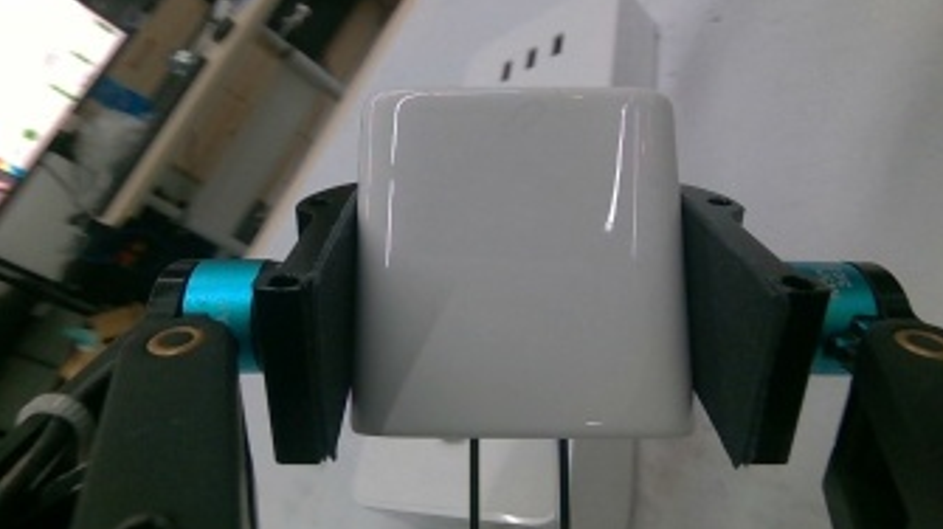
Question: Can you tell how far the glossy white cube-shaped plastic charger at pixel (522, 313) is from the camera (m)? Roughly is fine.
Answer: The depth is 0.07 meters.

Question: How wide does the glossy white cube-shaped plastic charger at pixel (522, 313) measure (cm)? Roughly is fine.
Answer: 4 centimeters wide.

